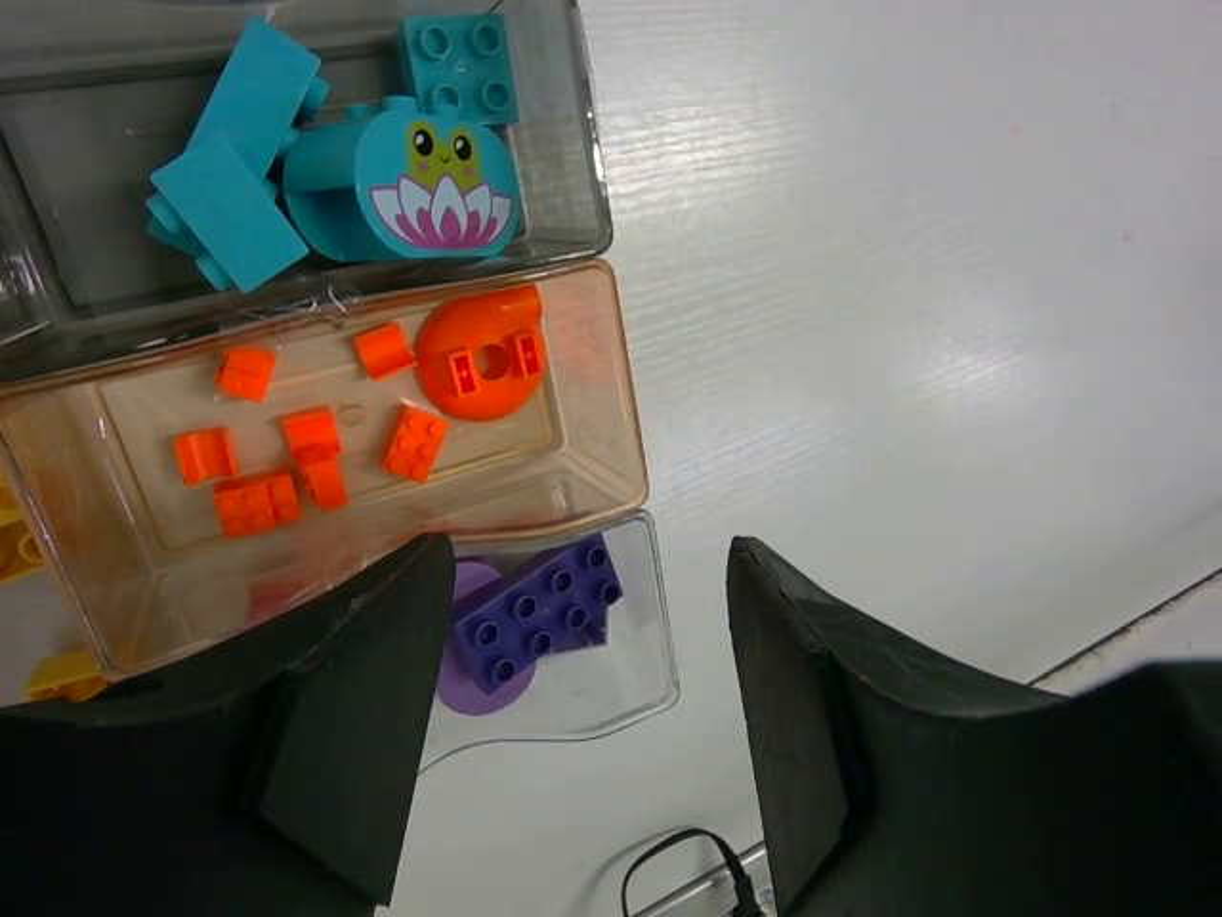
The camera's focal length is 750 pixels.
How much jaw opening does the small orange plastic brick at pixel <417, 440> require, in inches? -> Around 0.6 in, I'd say.
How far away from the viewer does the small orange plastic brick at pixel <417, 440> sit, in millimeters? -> The depth is 260 mm.
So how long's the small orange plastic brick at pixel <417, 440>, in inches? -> Looks like 0.9 in.
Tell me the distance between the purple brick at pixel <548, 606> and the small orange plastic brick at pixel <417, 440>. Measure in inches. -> The distance is about 2.9 in.
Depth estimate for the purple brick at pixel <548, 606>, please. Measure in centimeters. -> Roughly 26.3 cm from the viewpoint.
